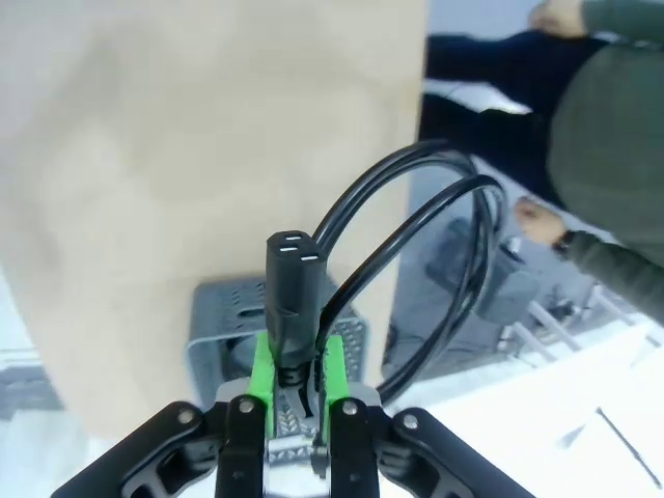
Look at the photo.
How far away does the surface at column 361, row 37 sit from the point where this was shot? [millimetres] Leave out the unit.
396

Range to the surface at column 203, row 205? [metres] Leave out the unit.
0.442

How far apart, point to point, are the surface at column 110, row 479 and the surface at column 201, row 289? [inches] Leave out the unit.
17.0

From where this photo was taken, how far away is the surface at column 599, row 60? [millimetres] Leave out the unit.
422

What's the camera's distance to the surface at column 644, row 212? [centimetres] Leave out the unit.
39.5

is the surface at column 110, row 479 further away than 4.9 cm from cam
Yes

